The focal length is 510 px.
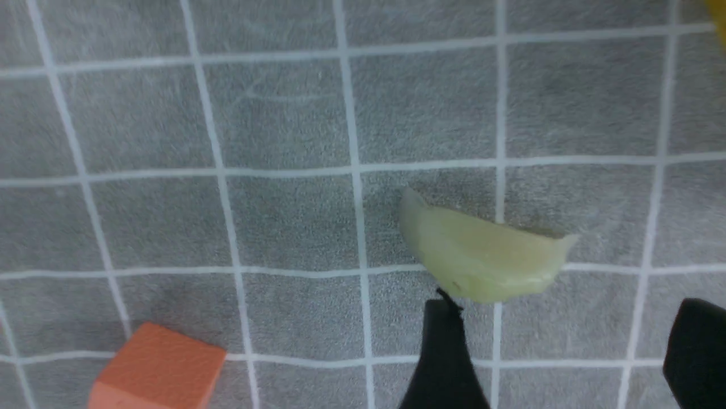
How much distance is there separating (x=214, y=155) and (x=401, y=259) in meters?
0.074

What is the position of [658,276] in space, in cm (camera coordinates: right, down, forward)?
(10.2, 2.5, 17.6)

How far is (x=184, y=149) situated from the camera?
0.577 ft

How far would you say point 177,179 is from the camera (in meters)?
0.180

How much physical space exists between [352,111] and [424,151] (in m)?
0.027

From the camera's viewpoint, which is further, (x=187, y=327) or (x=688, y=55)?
(x=187, y=327)

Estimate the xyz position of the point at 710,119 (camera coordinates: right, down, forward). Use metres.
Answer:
(0.107, -0.026, 0.158)

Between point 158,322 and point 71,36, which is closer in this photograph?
point 71,36

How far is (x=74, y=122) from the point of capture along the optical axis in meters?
0.175

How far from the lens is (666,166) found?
6.45 inches

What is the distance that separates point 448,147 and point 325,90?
1.72 inches

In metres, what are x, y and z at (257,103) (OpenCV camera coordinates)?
(-0.034, -0.033, 0.168)

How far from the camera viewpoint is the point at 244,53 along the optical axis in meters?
0.163

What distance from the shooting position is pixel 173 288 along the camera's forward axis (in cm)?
19.4

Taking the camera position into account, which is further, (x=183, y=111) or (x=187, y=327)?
(x=187, y=327)

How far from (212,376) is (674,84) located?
0.600ft

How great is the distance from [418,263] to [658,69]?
3.81 inches

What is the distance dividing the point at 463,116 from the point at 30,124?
0.477 feet

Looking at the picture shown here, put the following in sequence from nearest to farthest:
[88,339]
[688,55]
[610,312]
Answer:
[688,55] → [610,312] → [88,339]

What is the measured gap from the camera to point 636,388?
191mm

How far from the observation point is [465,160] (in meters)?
0.169

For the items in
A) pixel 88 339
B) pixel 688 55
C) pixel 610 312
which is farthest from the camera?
pixel 88 339

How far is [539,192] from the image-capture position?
0.170 metres
